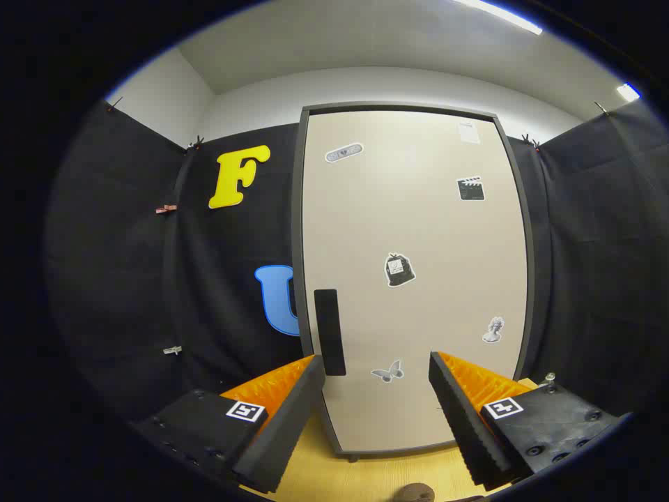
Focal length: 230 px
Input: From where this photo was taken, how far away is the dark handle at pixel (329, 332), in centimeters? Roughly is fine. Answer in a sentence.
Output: Looking through the camera, the dark handle at pixel (329, 332) is about 30 centimeters away.
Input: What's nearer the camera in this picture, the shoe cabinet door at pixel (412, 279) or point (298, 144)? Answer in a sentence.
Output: Checking the shoe cabinet door at pixel (412, 279) against point (298, 144), the one with less depth is the shoe cabinet door at pixel (412, 279).
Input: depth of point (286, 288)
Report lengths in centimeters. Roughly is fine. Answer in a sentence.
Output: From the viewpoint of this photo, point (286, 288) is 79 centimeters away.
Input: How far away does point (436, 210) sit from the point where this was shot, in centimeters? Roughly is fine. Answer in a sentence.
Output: The z-distance from the camera to point (436, 210) is 29 centimeters.
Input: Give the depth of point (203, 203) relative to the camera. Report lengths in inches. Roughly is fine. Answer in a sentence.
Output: Point (203, 203) lies at roughly 34 inches from the camera.
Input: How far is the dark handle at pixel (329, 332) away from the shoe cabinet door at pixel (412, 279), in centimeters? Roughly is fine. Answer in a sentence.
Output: The distance of the dark handle at pixel (329, 332) from the shoe cabinet door at pixel (412, 279) is about 14 centimeters.
